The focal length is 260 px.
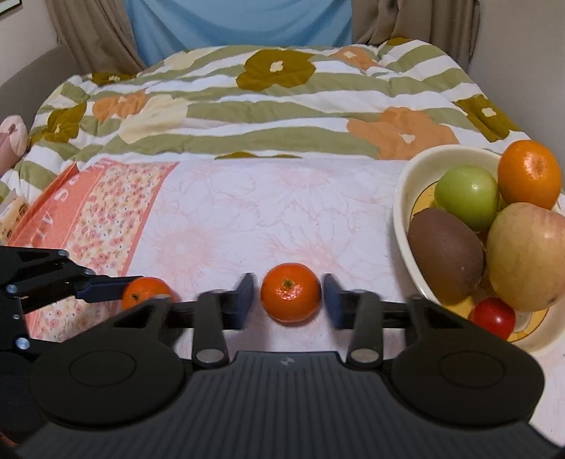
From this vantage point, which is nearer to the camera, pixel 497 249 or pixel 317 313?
pixel 497 249

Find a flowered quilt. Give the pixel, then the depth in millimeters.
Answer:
[268, 99], 653 millimeters

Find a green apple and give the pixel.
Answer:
(466, 198)

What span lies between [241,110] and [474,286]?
2.105 feet

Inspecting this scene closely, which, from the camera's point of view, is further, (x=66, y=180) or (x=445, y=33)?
(x=445, y=33)

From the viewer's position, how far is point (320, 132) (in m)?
0.549

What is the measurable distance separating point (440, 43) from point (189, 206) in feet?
4.431

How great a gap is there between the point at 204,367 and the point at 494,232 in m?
0.160

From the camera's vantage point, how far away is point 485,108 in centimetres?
58.7

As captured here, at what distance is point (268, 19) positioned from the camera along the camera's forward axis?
3.347 ft

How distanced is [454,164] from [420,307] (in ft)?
0.609

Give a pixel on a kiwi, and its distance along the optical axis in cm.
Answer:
(445, 258), 13.7 cm

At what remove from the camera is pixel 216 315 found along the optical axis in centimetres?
7.8

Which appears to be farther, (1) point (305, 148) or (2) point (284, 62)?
(2) point (284, 62)

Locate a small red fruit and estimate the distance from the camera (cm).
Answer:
(494, 316), 11.4 cm

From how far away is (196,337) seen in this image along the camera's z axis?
0.064 m

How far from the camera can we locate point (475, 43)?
0.795m

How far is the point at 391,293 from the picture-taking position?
163 mm

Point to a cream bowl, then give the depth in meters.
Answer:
[406, 198], 0.179 meters

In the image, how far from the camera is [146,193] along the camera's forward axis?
9.43 inches

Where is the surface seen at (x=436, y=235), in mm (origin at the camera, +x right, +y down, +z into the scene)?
(95, 11, 147)

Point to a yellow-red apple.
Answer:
(526,254)

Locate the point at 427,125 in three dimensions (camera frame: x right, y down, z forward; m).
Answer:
(0.343, -0.226, 0.547)
